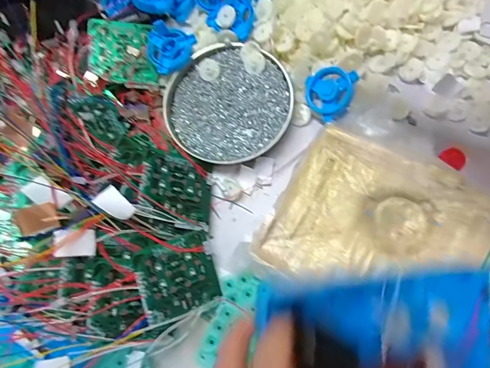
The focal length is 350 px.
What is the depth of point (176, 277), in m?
0.319
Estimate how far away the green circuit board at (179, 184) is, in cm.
34.6
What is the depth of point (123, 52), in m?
0.389
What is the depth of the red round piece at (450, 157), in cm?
34.5
